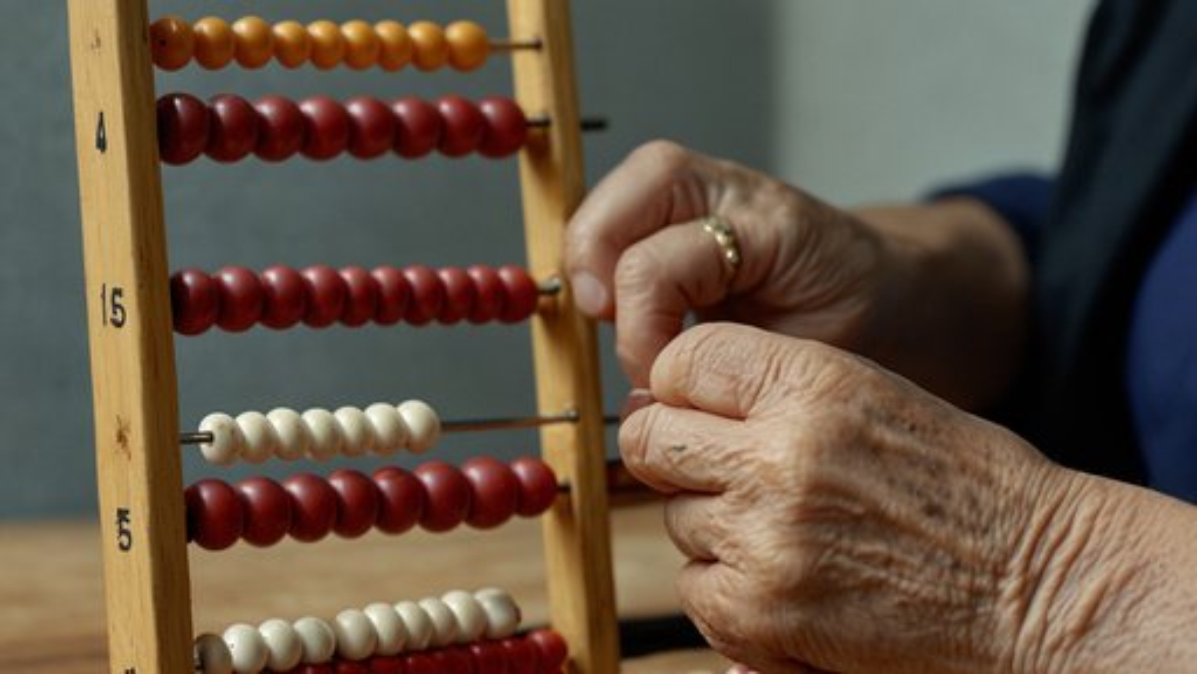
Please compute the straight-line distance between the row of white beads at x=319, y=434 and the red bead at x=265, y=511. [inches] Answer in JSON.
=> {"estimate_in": 1.1}
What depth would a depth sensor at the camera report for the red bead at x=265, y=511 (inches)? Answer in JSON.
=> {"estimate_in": 27.1}
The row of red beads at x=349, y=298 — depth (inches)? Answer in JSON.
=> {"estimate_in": 28.6}
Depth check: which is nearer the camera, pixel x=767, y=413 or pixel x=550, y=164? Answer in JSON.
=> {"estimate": "pixel x=767, y=413"}
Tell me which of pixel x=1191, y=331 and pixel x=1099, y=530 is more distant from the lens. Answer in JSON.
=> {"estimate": "pixel x=1191, y=331"}
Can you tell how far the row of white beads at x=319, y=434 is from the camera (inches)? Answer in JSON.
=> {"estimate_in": 27.7}
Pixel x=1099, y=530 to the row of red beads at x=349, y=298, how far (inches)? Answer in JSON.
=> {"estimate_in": 8.5}
